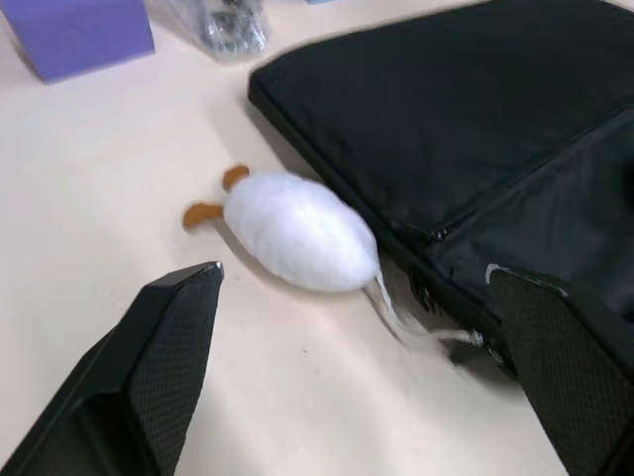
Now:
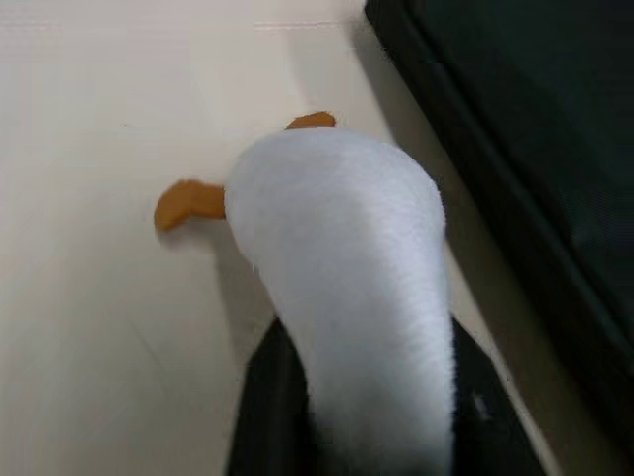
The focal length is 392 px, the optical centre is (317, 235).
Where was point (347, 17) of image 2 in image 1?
[238, 96]
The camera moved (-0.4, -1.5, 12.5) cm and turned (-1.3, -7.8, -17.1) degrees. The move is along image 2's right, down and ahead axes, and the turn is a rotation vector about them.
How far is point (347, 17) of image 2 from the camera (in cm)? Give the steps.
Match in image 1: (238, 96)
Lens distortion: small
Without the rotation = (238, 96) rotated by (1.3, 7.8, 17.1) degrees = (336, 78)
Shift in y = 78 - 17 = 61 px
Pixels from centre = 78 - 235 = -157 px
Depth = (focal length * move down - pixels from centre * move ahead) / shift = (392 * (-1.5) - (-157) * 12.5) / 61 = (-588 - (-1962.5)) / 61 = 1374.5 / 61 = 22.5 cm
